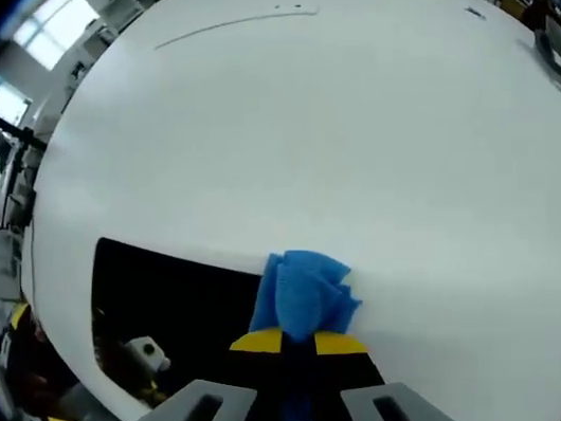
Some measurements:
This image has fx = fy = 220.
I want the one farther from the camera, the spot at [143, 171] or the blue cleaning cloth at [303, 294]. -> spot at [143, 171]
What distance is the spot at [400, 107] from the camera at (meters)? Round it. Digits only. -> 0.16
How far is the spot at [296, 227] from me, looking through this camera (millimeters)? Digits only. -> 147
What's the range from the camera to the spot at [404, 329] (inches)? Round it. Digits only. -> 4
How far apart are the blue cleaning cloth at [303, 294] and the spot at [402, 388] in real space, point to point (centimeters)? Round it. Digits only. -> 6
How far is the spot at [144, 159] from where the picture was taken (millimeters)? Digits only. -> 198
